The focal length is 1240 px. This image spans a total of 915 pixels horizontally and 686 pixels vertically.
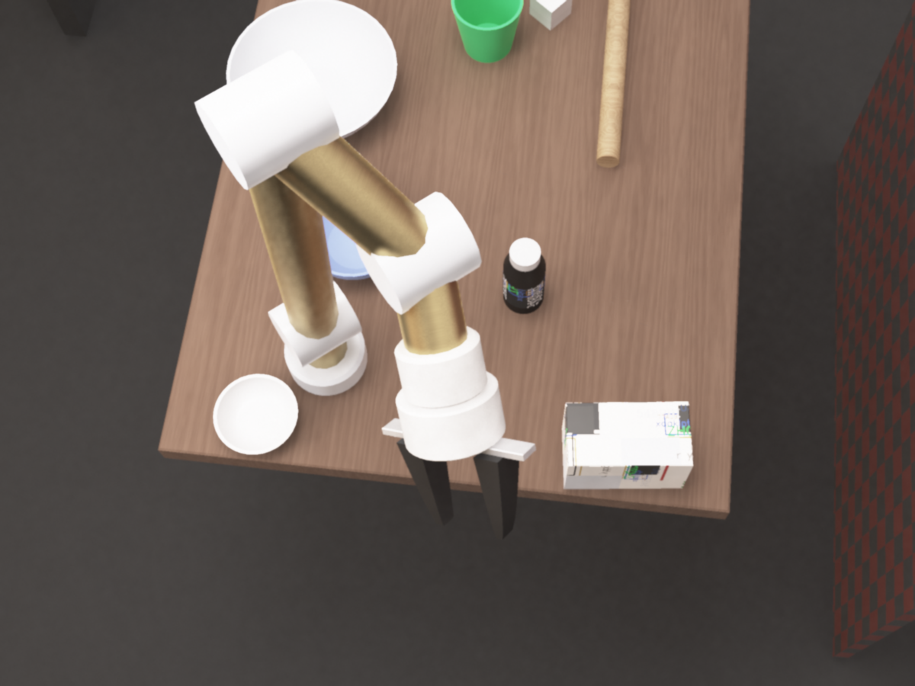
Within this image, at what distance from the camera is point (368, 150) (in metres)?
1.380

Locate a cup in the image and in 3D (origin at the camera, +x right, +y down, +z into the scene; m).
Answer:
(487,16), at (0.035, -0.375, 1.426)

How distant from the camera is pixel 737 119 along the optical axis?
1380mm

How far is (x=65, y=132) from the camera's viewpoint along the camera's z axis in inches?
86.29

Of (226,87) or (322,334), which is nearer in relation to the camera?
(226,87)

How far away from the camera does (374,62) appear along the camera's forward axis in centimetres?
139.7

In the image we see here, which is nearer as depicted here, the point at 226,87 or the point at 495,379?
the point at 226,87

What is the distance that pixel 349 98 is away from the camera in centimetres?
140.2

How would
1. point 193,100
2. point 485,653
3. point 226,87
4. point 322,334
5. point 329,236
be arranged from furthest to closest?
1. point 193,100
2. point 485,653
3. point 329,236
4. point 322,334
5. point 226,87

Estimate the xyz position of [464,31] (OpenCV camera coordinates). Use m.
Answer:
(0.008, -0.343, 1.368)

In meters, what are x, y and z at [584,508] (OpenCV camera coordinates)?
(0.194, 0.253, 1.902)

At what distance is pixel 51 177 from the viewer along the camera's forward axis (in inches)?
84.94

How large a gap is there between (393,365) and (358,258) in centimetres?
12.7

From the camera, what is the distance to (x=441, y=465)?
98.4 cm

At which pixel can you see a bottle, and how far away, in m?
(524, 277), 1.224 m

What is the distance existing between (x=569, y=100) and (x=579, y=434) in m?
0.428

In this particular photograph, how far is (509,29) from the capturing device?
1.360 metres

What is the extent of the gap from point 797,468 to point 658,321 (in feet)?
2.406

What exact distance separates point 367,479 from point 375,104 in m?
0.417
